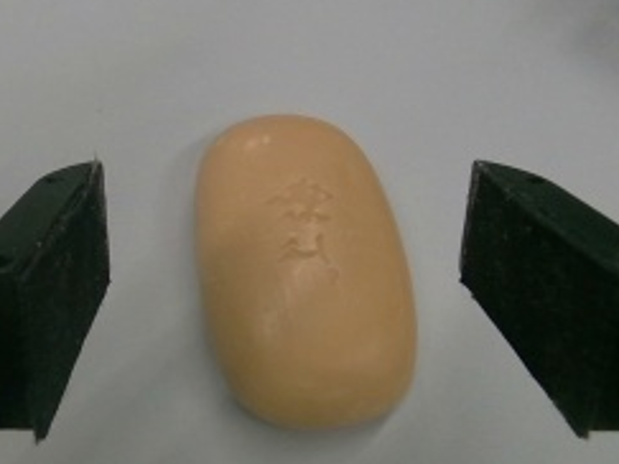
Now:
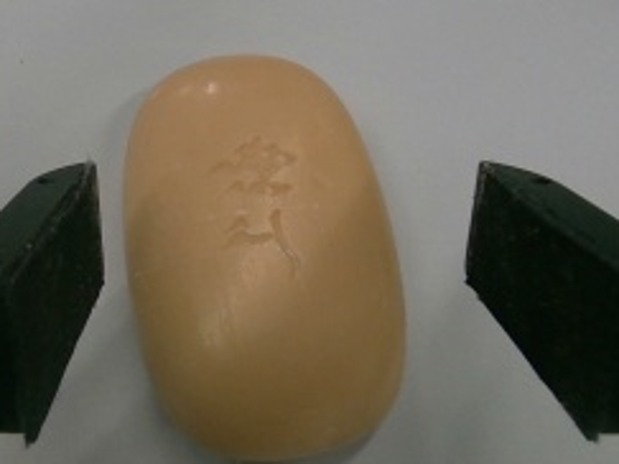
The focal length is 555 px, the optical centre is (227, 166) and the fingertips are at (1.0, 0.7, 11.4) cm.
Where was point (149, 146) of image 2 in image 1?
[216, 181]
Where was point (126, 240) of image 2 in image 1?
[195, 255]
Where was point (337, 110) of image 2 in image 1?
[362, 160]
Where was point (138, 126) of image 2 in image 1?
[205, 167]
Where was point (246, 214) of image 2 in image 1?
[296, 235]
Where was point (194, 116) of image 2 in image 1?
[251, 160]
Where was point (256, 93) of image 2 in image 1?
[300, 144]
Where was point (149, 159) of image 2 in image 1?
[215, 192]
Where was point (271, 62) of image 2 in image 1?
[310, 121]
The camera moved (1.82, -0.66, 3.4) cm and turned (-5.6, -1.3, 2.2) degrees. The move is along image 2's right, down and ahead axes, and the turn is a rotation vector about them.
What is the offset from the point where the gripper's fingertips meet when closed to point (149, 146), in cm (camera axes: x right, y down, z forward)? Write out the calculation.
Match in image 1: (216, 181)
Lens distortion: small
Without the rotation = (216, 181) rotated by (5.6, 1.3, -2.2) degrees = (228, 127)
Disparity in x = 228 − 149 = 79 px
Pixels from centre = 228 − 227 = 1 px
Depth = (focal length × move right − pixels from centre × move ahead) ÷ disparity = (555 × 1.82 − 1 × 3.4) ÷ 79 = (1010.1 − 3.4) ÷ 79 = 1006.7 ÷ 79 = 12.7 cm
Right of the camera = (x − centre x) × depth ÷ focal length = (149 − 227) × 12.7 ÷ 555 = -1.8 cm
Down from the camera = (y − centre y) × depth ÷ focal length = (146 − 166) × 12.7 ÷ 555 = -0.5 cm
Offset = (right, down, depth) − fingertips = (-1.8, -0.5, 12.7) − (1.0, 0.7, 11.4) = (-2.8, -1.2, 1.3) cm
Between the fingers? no
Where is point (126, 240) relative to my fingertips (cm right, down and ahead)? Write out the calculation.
Match in image 1: (195, 255)
Lens distortion: small
Without the rotation = (195, 255) rotated by (5.6, 1.3, -2.2) degrees = (210, 201)
Disparity in x = 210 − 126 = 84 px
Pixels from centre = 210 − 227 = -17 px
Depth = (focal length × move right − pixels from centre × move ahead) ÷ disparity = (555 × 1.82 − (-17) × 3.4) ÷ 84 = (1010.1 − (-57.8)) ÷ 84 = 1067.9 ÷ 84 = 12.7 cm
Right of the camera = (x − centre x) × depth ÷ focal length = (126 − 227) × 12.7 ÷ 555 = -2.3 cm
Down from the camera = (y − centre y) × depth ÷ focal length = (240 − 166) × 12.7 ÷ 555 = 1.7 cm
Offset = (right, down, depth) − fingertips = (-2.3, 1.7, 12.7) − (1.0, 0.7, 11.4) = (-3.3, 1.0, 1.3) cm
Between the fingers? maybe
